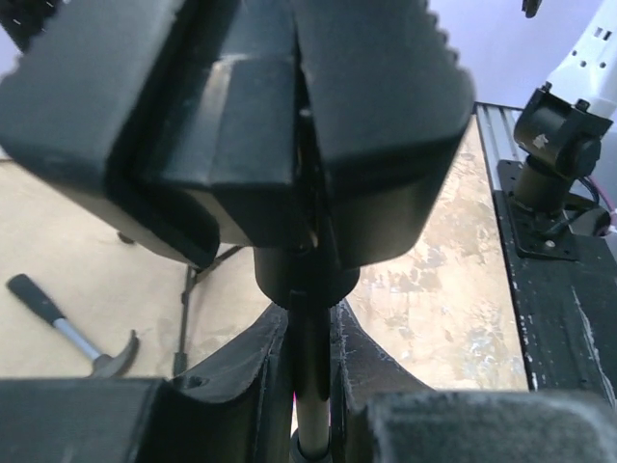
Query: Work out how far the black clip at pixel (240, 126) is from the camera's viewpoint. In cm, please.
Result: ~4.4 centimetres
Query: closest to cam between the surface at (145, 264) and the surface at (327, 308)?
Result: the surface at (327, 308)
Query: Estimate depth: the surface at (585, 183). In cm, please.
Result: ~51.7 centimetres
Query: Which is further into the scene, the surface at (485, 208) or the surface at (596, 42)?
Result: the surface at (485, 208)
